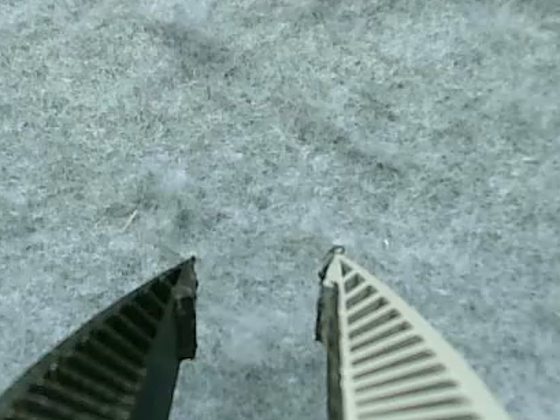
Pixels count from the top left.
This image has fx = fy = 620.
distance from camera to pixel (x=22, y=394) (centimeters)? Answer: 8.9 cm
Depth estimate for pixel (x=541, y=312), please. I need it in centimeters. Answer: 13.7 cm
depth of pixel (x=6, y=363)
I need it in centimeters. Answer: 14.1 cm
distance pixel (x=137, y=203) and pixel (x=445, y=64)
I need it in centimeters. Answer: 7.7 cm
